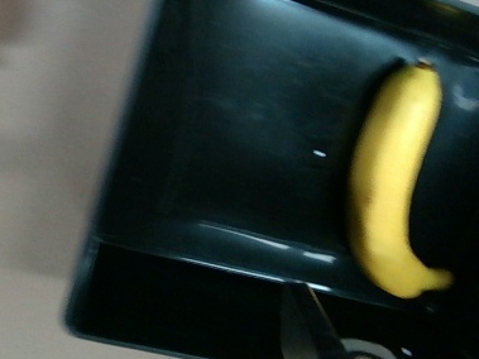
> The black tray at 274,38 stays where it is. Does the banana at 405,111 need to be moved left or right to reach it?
Left
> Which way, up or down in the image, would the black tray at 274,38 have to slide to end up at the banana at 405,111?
Down
